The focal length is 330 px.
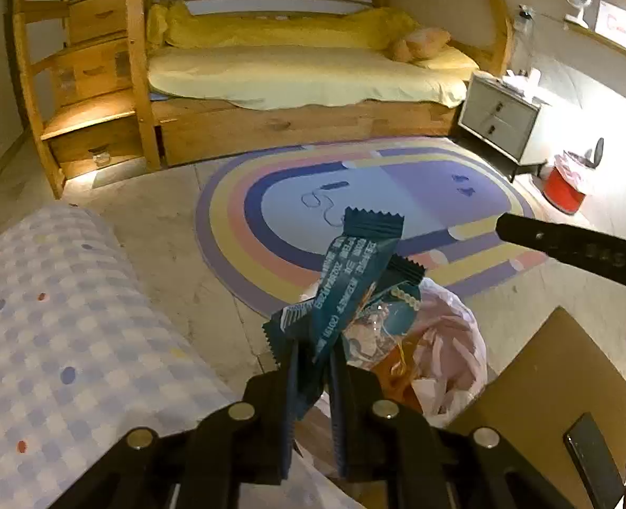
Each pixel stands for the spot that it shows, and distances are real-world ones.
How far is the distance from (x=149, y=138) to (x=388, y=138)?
1.100 metres

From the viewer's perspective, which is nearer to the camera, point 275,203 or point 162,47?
point 275,203

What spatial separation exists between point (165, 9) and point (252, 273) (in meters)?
1.724

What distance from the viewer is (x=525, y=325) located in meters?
0.778

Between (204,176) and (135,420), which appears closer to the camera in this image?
(135,420)

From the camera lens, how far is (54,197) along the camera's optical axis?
1025 millimetres

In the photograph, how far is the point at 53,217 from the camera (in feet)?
1.003

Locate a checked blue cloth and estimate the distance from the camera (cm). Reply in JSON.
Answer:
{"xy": [37, 337], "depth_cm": 19.0}

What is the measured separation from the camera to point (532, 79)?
4.260 feet

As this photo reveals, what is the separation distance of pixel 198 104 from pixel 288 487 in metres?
1.209

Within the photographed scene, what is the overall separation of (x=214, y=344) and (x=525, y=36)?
7.068ft

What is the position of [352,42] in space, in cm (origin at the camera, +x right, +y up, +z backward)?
(28.6, 152.5, -197.4)

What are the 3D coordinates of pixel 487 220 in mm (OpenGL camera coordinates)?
(667, 137, -1121)

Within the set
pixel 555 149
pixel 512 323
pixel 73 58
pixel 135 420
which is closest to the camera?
pixel 135 420

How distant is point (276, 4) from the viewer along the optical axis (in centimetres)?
199.3

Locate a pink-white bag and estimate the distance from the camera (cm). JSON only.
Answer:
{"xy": [450, 353], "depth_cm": 44.6}

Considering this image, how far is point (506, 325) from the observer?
772mm

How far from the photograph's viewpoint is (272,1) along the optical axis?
1.962 m

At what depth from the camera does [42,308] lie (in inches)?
8.28
